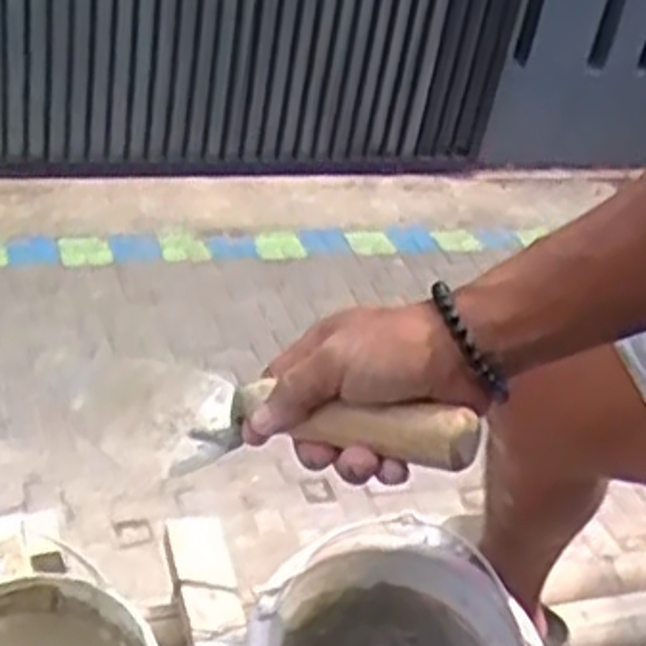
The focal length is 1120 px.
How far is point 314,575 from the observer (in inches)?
37.74

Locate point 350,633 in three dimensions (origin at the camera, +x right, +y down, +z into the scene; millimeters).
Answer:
(25, 280, 994)

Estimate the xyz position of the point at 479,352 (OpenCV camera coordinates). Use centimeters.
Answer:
(7.3, 1.4, 52.8)

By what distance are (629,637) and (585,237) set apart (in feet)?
2.427

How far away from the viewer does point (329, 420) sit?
0.547m

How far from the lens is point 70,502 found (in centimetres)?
286.1

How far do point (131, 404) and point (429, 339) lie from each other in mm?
200

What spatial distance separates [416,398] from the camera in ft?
1.763

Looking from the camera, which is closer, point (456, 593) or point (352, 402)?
point (352, 402)

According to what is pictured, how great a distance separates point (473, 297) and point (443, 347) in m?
0.027

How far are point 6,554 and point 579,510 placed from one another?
2.044 feet

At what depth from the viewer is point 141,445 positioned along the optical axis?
2.031ft

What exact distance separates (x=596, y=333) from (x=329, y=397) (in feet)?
0.421

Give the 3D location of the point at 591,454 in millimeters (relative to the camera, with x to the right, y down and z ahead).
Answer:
(181, 89, 762)

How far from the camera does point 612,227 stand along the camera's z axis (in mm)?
516

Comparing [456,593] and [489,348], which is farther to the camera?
[456,593]

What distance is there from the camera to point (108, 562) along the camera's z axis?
281.9 cm

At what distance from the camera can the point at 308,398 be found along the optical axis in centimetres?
54.5

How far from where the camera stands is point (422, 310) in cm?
52.8
